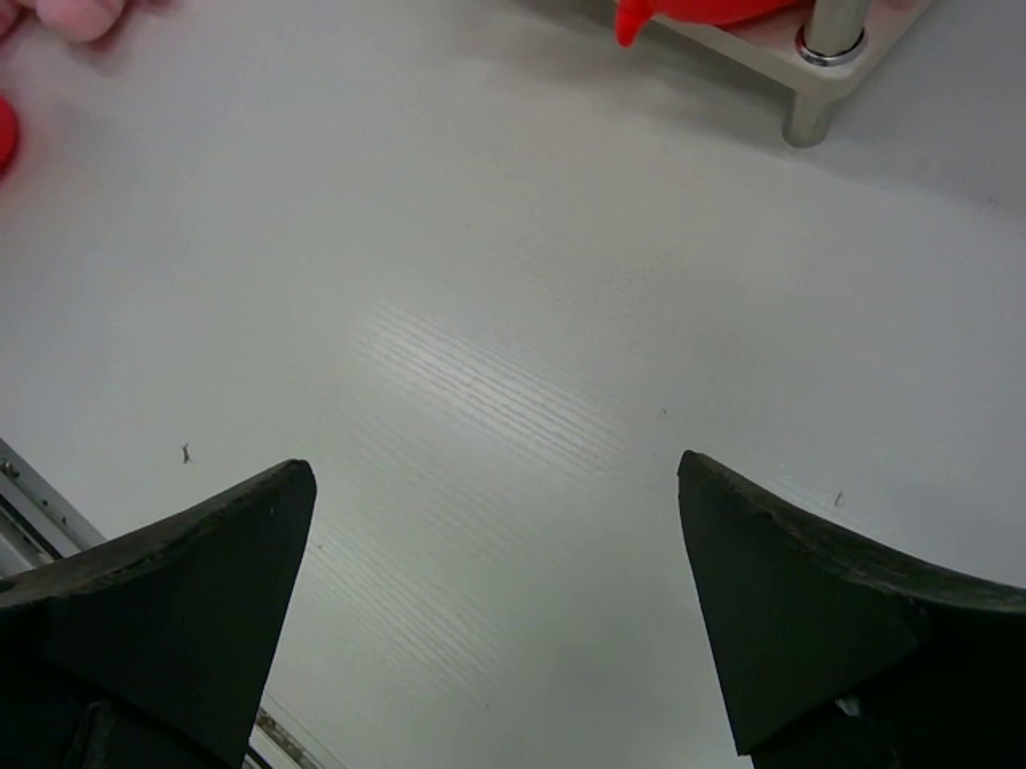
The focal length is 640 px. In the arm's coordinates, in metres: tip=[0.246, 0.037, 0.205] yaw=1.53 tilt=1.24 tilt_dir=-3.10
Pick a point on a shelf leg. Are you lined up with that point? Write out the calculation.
Shelf leg: pixel (808, 120)
Going straight down, the gripper lands at: (591, 552)
Error right in the picture ≈ 0.129 m
Error up in the picture ≈ 0.215 m
Picture right, in the arm's axes = (cos(yaw), sin(yaw)) = (cos(1.53), sin(1.53)) = (0.041, 0.999)
Picture up, in the arm's axes = (-sin(yaw), cos(yaw)) = (-0.999, 0.041)
Move = error right × picture right + error up × picture up = 0.129 × (0.041, 0.999) + 0.215 × (-0.999, 0.041) = (-0.209, 0.138) m
New position = tip + move = (0.246, 0.037) + (-0.209, 0.138) = (0.037, 0.175) m
Distance to move = √((-0.209)² + 0.138²) = 0.250 m
Lined up (within 0.02 m)? 0.250 ≥ 0.02, so no
